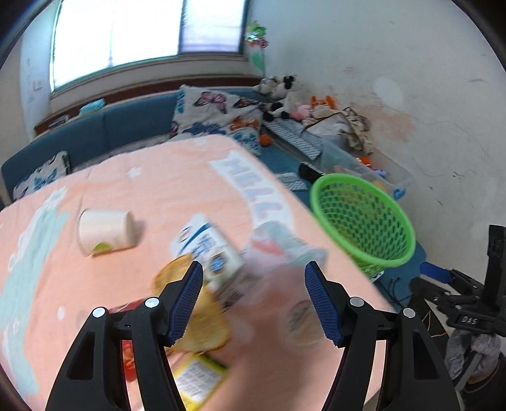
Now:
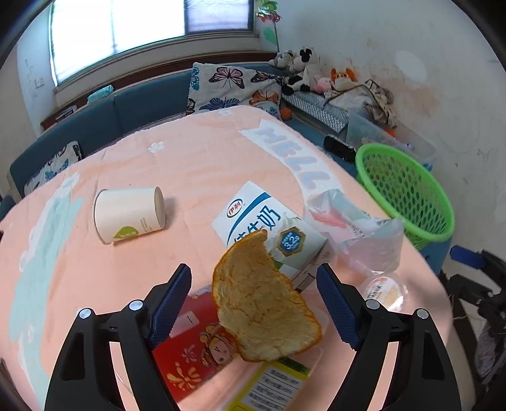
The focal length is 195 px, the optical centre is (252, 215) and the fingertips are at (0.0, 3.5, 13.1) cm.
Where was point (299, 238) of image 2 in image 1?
[224, 262]
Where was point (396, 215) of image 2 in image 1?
[342, 242]
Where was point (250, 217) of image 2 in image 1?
[194, 242]
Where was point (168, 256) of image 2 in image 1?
[135, 270]
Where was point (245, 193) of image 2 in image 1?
[194, 223]
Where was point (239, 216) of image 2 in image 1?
[187, 241]
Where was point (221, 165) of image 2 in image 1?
[187, 193]
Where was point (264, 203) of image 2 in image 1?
[206, 232]
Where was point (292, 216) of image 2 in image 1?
[223, 243]
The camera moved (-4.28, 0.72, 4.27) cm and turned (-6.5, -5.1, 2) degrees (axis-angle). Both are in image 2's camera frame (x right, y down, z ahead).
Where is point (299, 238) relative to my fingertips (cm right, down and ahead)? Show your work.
Same point in image 1: (224, 262)
Lens distortion: small
Corrected for the turn = (224, 262) rotated by (6.5, 5.1, -2) degrees = (243, 239)
Disparity in x = 243 - 299 = -56 px
Pixels from centre = 243 - 252 = -9 px
Depth = (focal length * move right - pixels from centre * move ahead) / disparity = (195 * (-4.28) - (-9) * 4.27) / (-56) = (-834.6 - (-38.43)) / (-56) = -796.17 / (-56) = 14.2 cm
Right of the camera = (x - centre x) * depth / focal length = (299 - 252) * 14.2 / 195 = 3.4 cm
Down from the camera = (y - centre y) * depth / focal length = (238 - 215) * 14.2 / 195 = 1.7 cm
Offset = (right, down, depth) - fingertips = (3.4, 1.7, 14.2) - (0.0, 3.5, 13.1) = (3.4, -1.8, 1.1) cm
Would closing now pinch that exact spot? no
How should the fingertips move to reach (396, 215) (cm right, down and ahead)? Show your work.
Same point in image 1: (342, 242)
Lens distortion: too large to triangulate
Estimated depth ≈ 23.4 cm
Right of the camera ≈ 21.6 cm
Down from the camera ≈ 0.0 cm
Offset = (right, down, depth) - fingertips = (21.6, 0.0, 23.4) - (0.0, 3.5, 13.1) = (21.6, -3.5, 10.3) cm
Would closing now pinch that exact spot? no
